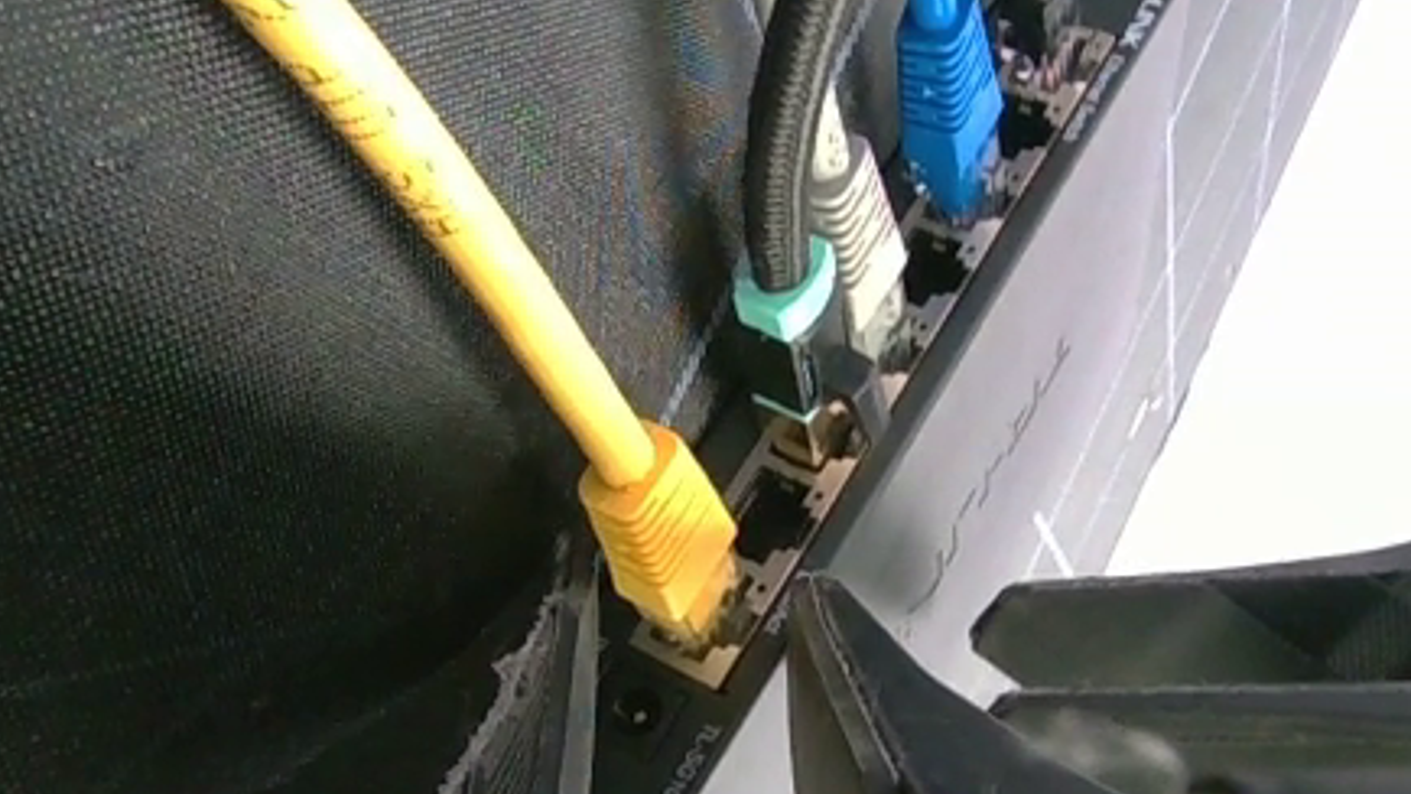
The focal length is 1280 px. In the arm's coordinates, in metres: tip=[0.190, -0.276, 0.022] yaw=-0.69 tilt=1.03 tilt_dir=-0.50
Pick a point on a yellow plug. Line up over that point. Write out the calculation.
Yellow plug: at (668, 535)
Where the gripper would land: (683, 609)
Error right in the image ≈ -0.005 m
Error up in the image ≈ 0.017 m
Image right, in the arm's axes = (cos(yaw), sin(yaw)) = (cos(-0.69), sin(-0.69)) = (0.771, -0.637)
Image up, in the arm's axes = (-sin(yaw), cos(yaw)) = (0.637, 0.771)
Move = error right × image right + error up × image up = -0.005 × (0.771, -0.637) + 0.017 × (0.637, 0.771) = (0.007, 0.016) m
New position = tip + move = (0.190, -0.276) + (0.007, 0.016) = (0.197, -0.260) m
Distance to move = √(0.007² + 0.016²) = 0.017 m
Lined up to begin with (within 0.02 m)? 0.017 < 0.02, so yes
